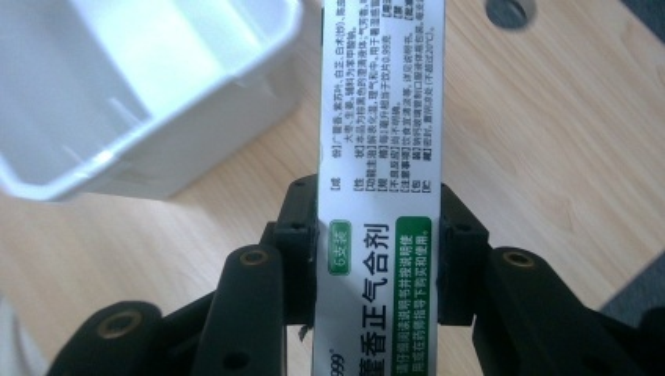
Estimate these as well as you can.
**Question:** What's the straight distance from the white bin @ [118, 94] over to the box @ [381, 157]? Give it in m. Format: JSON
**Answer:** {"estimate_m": 0.310}

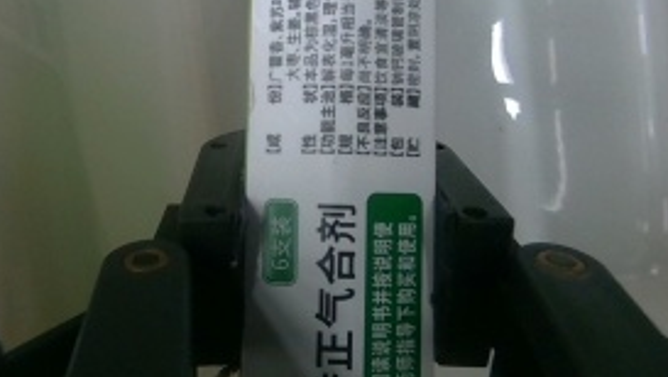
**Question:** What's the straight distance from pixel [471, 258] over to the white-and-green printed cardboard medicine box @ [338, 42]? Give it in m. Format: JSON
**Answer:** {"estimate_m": 0.039}

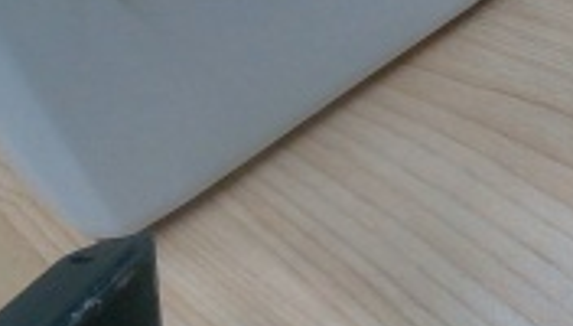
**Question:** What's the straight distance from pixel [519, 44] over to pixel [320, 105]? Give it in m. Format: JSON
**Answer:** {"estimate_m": 0.061}

